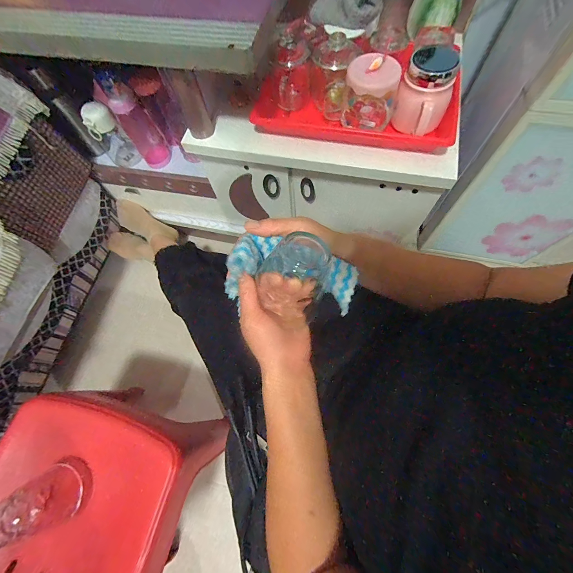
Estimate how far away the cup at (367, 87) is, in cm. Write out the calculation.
Endpoints: (378, 53), (361, 129)
Actual span ~ 13.9 cm
Span in the image = sqrt((378 - 361)**2 + (129 - 53)**2) = 78 px
Focal length ~ 270 px
Depth = focal length * actual span / span in the image = 270 * 13.9 / 78 = 48.1 cm
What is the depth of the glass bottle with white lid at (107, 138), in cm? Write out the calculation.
Endpoints: (85, 102), (132, 167)
Actual span ~ 20.6 cm
Span in the image = sqrt((132 - 85)**2 + (167 - 102)**2) = 80 px
Depth = focal length * actual span / span in the image = 270 * 20.6 / 80 = 69.5 cm
